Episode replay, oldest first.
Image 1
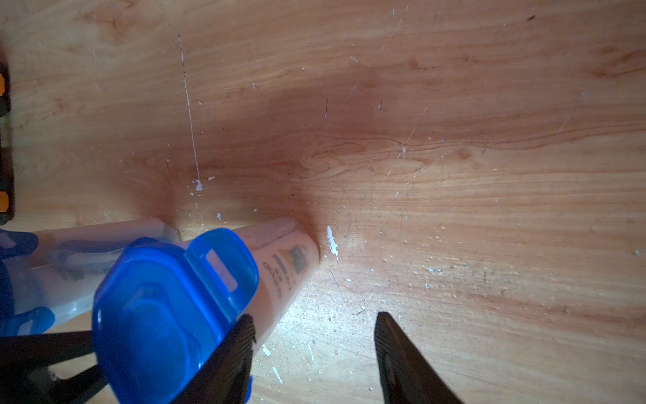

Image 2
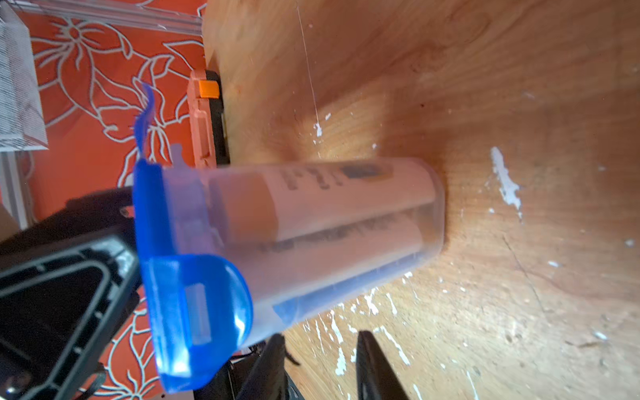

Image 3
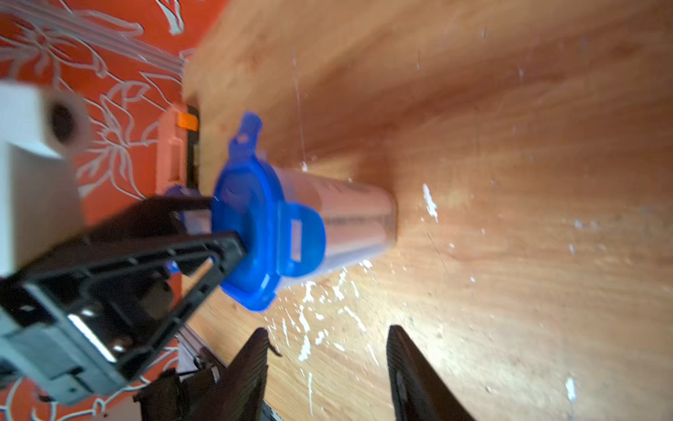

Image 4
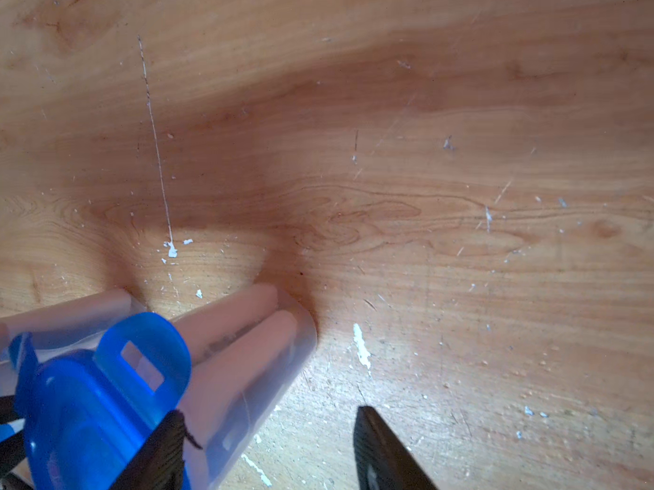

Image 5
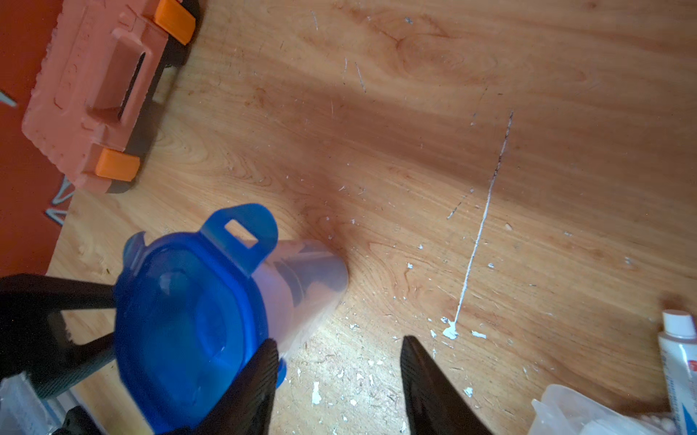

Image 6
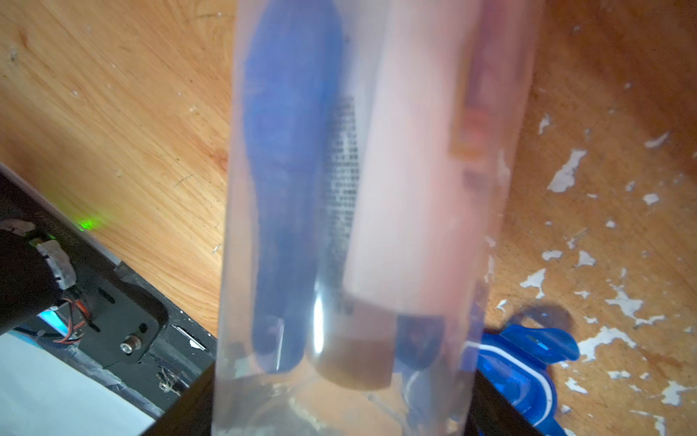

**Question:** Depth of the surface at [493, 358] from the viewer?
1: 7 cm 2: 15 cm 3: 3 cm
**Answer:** 2: 15 cm

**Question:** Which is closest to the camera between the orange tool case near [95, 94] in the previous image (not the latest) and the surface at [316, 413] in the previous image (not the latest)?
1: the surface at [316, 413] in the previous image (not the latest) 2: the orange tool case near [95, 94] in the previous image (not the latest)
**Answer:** 1: the surface at [316, 413] in the previous image (not the latest)

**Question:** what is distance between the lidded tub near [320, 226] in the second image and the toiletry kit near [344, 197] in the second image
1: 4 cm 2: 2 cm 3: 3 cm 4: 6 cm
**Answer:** 2: 2 cm

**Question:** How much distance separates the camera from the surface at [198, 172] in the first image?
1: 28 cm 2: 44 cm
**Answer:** 1: 28 cm

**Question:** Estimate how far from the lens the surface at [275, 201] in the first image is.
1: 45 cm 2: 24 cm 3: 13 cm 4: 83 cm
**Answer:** 2: 24 cm

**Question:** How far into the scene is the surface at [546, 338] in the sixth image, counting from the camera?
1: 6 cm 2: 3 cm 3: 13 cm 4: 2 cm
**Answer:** 3: 13 cm

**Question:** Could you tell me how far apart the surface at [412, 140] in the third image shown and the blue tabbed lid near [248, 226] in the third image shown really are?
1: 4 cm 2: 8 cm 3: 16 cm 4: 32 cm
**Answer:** 3: 16 cm

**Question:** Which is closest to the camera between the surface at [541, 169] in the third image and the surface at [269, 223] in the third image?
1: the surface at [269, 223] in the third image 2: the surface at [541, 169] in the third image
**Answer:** 1: the surface at [269, 223] in the third image

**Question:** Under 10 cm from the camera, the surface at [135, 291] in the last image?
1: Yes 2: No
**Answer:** 2: No

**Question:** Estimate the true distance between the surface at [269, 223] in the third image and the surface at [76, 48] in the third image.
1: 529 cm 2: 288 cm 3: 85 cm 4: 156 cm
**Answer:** 3: 85 cm

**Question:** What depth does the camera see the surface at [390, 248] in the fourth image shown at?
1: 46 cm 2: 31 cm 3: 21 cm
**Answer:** 3: 21 cm

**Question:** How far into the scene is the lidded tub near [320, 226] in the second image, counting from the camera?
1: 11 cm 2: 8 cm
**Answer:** 1: 11 cm

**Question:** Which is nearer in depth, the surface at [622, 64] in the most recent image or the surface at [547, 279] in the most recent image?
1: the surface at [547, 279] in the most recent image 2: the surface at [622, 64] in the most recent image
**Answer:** 2: the surface at [622, 64] in the most recent image

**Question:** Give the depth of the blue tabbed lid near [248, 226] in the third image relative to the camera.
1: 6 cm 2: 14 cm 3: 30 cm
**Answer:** 2: 14 cm

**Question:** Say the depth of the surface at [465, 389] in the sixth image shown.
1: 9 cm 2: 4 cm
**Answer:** 1: 9 cm

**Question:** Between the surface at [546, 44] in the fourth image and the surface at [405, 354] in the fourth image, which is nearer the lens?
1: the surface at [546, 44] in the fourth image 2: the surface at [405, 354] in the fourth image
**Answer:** 1: the surface at [546, 44] in the fourth image

